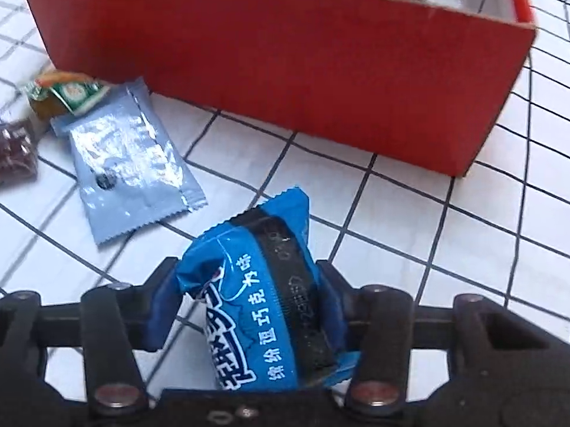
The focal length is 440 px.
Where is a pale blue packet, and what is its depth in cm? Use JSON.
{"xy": [134, 181], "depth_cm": 22.2}
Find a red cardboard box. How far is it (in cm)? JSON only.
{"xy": [399, 77], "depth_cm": 18.9}
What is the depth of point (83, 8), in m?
0.229
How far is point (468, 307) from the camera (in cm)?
8.3
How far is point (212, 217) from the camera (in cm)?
22.4
